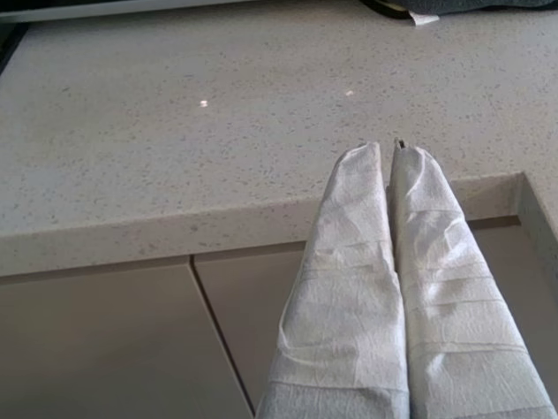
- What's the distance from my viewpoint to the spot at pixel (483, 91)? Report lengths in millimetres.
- 396mm.
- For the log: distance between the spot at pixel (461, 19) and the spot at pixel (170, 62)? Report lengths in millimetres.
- 248mm.
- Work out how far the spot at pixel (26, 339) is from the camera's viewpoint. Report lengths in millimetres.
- 447mm.
